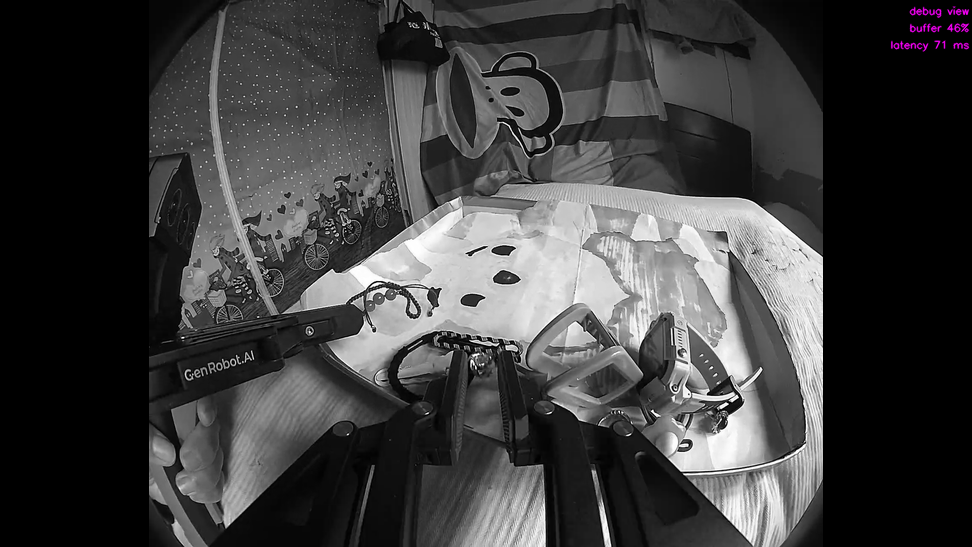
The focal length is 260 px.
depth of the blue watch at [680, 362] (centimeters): 9.3
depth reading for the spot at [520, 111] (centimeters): 107.7
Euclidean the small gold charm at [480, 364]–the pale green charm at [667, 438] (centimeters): 10.4
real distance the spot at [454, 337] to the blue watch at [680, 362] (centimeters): 13.1
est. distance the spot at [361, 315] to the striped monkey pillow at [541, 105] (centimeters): 138.7
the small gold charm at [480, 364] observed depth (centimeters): 13.6
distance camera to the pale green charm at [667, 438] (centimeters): 7.9
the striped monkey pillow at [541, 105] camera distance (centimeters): 105.2
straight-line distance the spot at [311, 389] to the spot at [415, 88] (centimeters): 140.8
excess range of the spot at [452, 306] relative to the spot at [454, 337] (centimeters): 3.8
